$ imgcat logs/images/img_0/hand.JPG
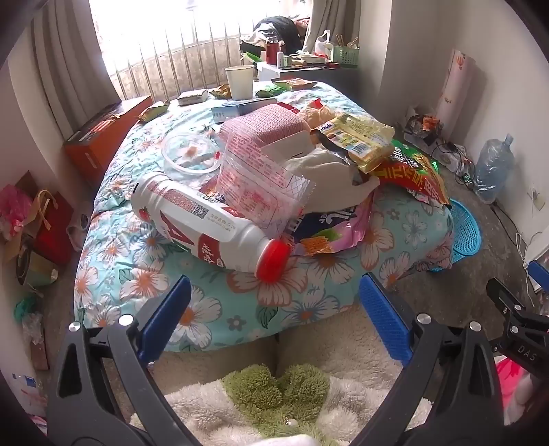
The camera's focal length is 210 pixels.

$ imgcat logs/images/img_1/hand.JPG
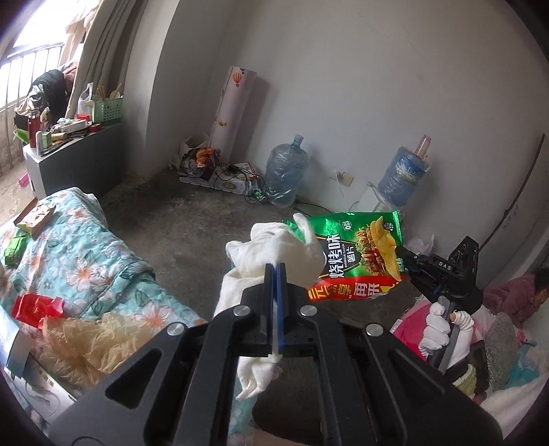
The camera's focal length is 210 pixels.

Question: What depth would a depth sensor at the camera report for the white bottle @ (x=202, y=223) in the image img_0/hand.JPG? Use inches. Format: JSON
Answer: {"estimate_in": 7.4}

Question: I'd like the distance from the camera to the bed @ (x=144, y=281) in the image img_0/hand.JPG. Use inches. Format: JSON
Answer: {"estimate_in": 7.9}

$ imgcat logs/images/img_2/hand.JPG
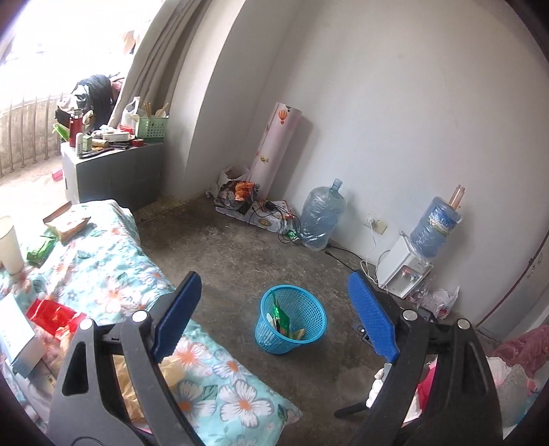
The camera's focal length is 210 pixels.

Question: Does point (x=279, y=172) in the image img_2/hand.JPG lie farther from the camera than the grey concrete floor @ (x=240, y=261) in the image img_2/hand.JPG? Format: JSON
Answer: {"estimate": true}

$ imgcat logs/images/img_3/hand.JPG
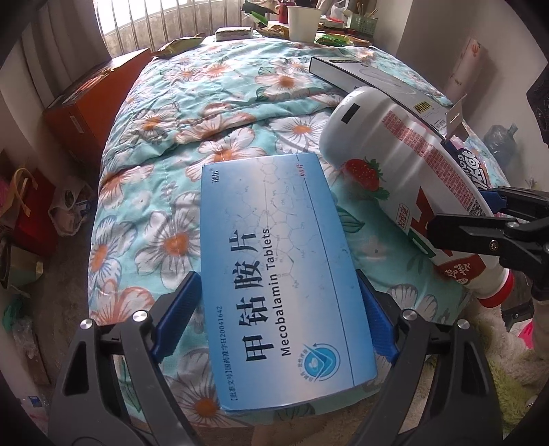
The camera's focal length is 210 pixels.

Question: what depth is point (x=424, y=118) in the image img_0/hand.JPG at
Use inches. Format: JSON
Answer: {"estimate_in": 40.6}

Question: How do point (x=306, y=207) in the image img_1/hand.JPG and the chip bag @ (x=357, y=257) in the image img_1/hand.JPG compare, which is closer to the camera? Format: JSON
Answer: {"estimate": "chip bag @ (x=357, y=257) in the image img_1/hand.JPG"}

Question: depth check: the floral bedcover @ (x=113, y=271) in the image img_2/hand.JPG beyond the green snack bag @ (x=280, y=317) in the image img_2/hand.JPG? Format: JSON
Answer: {"estimate": false}

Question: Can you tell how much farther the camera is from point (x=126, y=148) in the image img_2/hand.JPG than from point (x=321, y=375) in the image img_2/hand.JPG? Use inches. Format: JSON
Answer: {"estimate_in": 5.4}

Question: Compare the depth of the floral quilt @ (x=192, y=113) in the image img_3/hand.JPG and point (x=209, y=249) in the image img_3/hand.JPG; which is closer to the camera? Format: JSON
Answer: {"estimate": "point (x=209, y=249) in the image img_3/hand.JPG"}

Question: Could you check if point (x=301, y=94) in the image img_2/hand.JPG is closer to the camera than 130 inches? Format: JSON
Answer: {"estimate": true}

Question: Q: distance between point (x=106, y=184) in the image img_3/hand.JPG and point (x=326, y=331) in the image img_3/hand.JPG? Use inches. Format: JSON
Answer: {"estimate_in": 8.1}

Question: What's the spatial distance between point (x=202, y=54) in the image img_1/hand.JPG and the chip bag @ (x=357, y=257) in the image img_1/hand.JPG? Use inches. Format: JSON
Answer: {"estimate_in": 59.6}

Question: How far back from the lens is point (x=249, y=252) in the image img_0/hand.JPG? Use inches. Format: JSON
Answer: {"estimate_in": 7.2}

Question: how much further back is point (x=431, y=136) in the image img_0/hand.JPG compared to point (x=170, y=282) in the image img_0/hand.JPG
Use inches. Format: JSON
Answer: {"estimate_in": 31.9}

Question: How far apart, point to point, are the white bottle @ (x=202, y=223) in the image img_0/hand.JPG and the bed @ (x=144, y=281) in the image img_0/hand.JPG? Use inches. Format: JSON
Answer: {"estimate_in": 4.3}

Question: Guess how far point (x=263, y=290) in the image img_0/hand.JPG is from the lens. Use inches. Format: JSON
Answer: {"estimate_in": 7.7}

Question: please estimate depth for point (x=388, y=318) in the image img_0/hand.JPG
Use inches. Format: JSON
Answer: {"estimate_in": 2.9}

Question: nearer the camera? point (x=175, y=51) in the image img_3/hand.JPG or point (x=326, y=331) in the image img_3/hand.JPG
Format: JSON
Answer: {"estimate": "point (x=326, y=331) in the image img_3/hand.JPG"}

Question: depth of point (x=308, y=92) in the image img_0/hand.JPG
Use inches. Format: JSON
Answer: {"estimate_in": 18.2}

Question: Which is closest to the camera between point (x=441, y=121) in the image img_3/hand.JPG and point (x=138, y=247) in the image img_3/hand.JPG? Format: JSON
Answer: {"estimate": "point (x=138, y=247) in the image img_3/hand.JPG"}

